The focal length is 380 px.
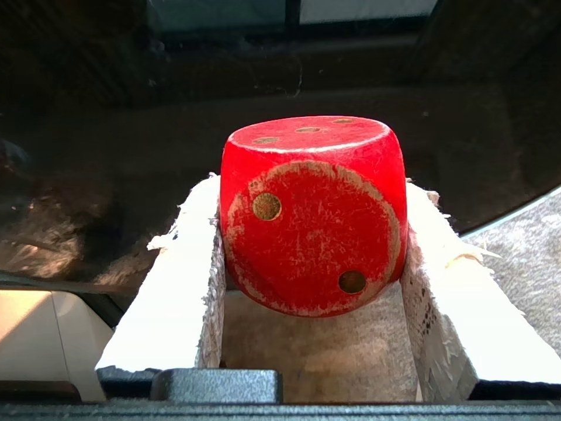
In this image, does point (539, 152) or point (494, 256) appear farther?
point (494, 256)

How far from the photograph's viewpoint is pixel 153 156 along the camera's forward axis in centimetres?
22.7

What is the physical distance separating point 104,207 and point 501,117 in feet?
0.81

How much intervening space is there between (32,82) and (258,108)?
14.4 cm

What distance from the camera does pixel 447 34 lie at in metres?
0.24

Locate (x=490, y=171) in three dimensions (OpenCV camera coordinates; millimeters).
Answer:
(127, -24, 228)

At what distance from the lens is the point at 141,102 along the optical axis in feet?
0.76

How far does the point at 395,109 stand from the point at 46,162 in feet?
0.71

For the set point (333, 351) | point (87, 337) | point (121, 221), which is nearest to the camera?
point (121, 221)

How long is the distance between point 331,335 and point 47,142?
517mm

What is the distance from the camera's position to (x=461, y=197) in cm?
22.4

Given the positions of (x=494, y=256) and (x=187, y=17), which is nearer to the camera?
(x=187, y=17)

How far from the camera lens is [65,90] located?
233 millimetres

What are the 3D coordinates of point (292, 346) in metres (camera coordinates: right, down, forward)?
(0.019, 0.224, 0.618)

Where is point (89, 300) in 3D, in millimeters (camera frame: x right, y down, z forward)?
(-199, 93, 387)

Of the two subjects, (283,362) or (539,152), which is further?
(283,362)

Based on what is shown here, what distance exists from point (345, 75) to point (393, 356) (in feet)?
1.69

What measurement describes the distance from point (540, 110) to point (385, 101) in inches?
3.84

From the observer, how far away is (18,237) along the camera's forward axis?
21.8 centimetres

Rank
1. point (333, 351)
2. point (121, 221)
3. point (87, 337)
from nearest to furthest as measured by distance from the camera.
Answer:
point (121, 221) → point (87, 337) → point (333, 351)

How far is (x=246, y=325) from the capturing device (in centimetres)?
62.6

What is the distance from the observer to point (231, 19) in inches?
9.58

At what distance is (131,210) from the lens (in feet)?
0.72
